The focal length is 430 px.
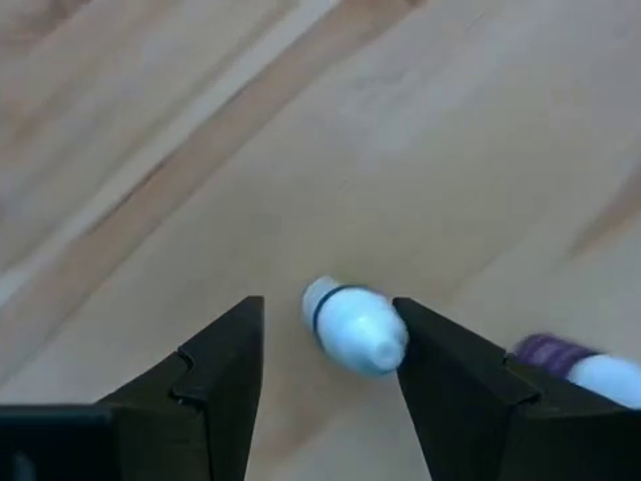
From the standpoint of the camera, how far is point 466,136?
0.135 metres

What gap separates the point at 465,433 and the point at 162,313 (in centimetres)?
8.7

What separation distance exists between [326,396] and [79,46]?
0.123 m

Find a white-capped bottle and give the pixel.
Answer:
(353, 328)

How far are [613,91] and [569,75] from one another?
16mm

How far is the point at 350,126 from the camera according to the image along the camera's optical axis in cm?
12.9

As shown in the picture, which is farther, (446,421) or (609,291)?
(609,291)

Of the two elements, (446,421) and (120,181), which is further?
(120,181)

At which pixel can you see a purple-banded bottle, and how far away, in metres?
(593, 370), 0.118 metres

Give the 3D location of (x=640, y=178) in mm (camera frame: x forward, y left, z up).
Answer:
(146, -104, 20)

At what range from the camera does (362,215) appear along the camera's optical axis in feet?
0.430

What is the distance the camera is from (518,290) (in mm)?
141

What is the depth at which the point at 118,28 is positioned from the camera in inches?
4.58

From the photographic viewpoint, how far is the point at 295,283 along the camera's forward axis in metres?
0.129

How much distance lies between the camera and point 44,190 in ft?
0.378

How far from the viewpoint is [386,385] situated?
13.5cm

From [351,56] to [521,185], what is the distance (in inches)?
2.60

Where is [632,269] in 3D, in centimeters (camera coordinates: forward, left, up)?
(14.7, -10.2, -0.9)
